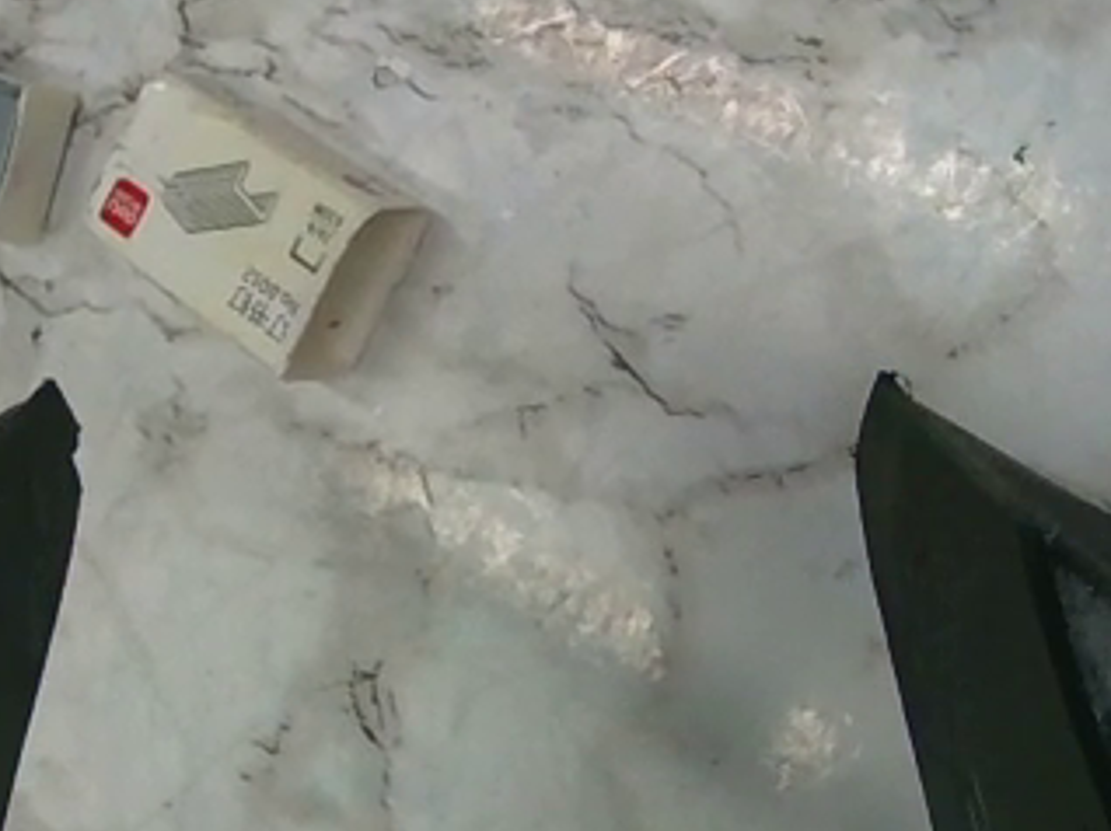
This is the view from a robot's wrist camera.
Operator: Camera-to-white box at (274, 235) range?
(1) 21.7 cm
(2) 47.6 cm
(3) 104.6 cm
Robot: (1)
Operator: I'd like to know the width of the white box at (274, 235).
(1) 1.7 cm
(2) 3.4 cm
Robot: (2)
